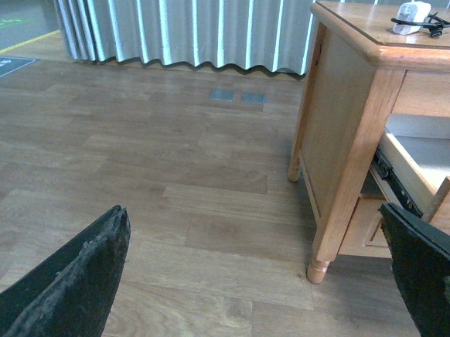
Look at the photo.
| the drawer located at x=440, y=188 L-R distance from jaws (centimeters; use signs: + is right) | +22 |
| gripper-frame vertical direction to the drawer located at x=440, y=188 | down |
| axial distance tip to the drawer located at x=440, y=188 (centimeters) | 18 |
